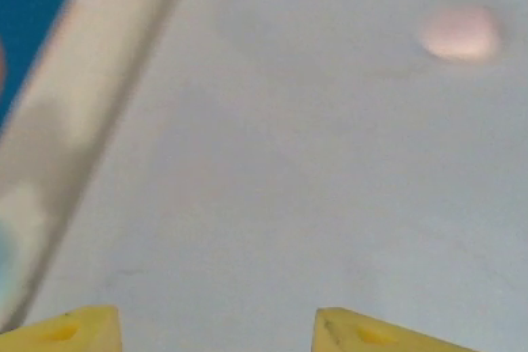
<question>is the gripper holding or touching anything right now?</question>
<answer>No, nothing is visible between the yellow jaws.</answer>
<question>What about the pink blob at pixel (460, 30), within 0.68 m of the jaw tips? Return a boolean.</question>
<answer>True</answer>
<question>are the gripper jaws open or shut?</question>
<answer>The jaws are open, with a wide gap between them.</answer>
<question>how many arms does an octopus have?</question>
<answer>An octopus has eight arms.</answer>
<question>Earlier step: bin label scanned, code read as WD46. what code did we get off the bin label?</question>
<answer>WD46</answer>
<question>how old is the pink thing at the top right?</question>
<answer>Can't tell from the photo.</answer>
